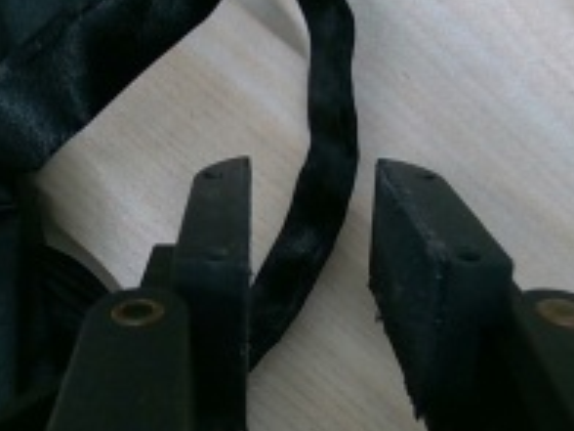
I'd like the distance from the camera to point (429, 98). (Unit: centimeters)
Roughly 12.6 centimeters.
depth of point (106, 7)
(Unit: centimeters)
Roughly 7.9 centimeters.
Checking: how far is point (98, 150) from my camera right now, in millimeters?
Roughly 126 millimeters.
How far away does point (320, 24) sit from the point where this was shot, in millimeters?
Roughly 121 millimeters.
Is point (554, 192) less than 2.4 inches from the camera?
No.
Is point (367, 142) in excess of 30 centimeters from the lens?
No.
